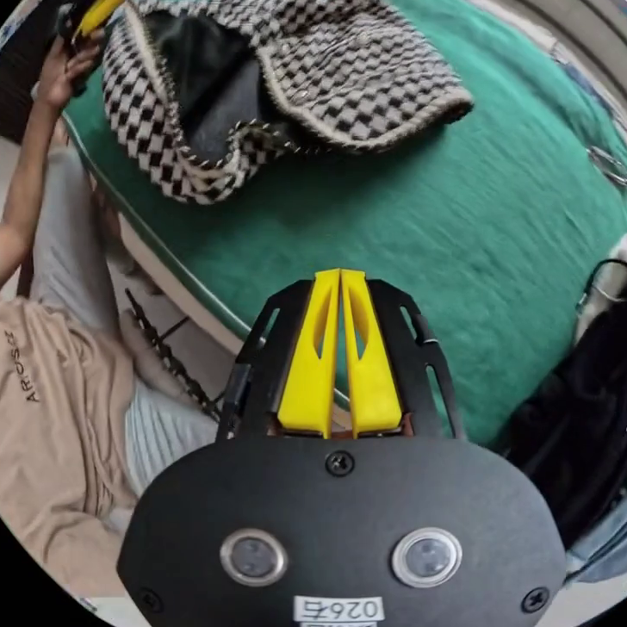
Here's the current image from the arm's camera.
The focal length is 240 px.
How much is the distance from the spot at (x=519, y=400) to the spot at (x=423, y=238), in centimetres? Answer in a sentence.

The distance from the spot at (x=519, y=400) to the spot at (x=423, y=238) is 27.3 centimetres.

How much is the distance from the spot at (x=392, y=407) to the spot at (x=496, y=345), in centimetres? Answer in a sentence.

The distance from the spot at (x=392, y=407) to the spot at (x=496, y=345) is 26.5 centimetres.

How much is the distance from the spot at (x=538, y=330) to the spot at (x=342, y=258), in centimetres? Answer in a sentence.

The distance from the spot at (x=538, y=330) to the spot at (x=342, y=258) is 28.2 centimetres.

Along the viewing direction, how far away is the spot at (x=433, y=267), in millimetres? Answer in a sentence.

Looking through the camera, the spot at (x=433, y=267) is about 234 millimetres away.

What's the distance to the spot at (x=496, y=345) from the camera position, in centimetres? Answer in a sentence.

The spot at (x=496, y=345) lies at roughly 24.1 centimetres from the camera.

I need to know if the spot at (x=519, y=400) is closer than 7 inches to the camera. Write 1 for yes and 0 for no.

0

